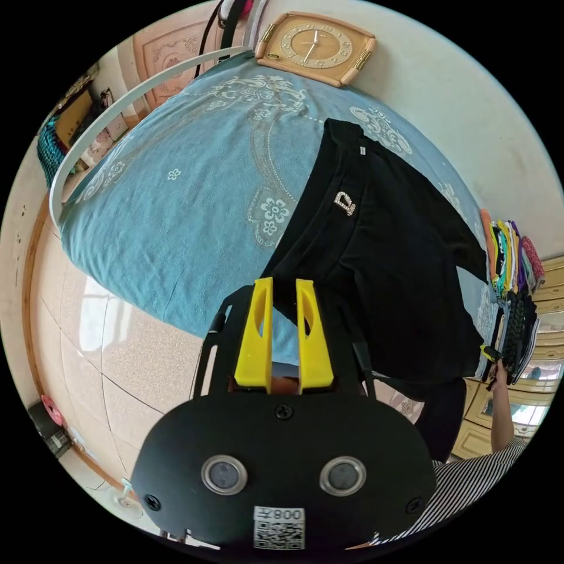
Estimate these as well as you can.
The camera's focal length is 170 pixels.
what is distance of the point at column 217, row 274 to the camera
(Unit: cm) 18.6 centimeters
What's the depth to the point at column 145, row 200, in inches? 6.7 inches
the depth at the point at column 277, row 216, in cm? 21.0 centimeters
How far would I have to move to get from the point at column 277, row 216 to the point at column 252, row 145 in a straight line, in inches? 5.8 inches
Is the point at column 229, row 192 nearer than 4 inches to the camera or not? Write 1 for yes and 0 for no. 0
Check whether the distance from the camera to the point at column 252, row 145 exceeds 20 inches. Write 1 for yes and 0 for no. 0
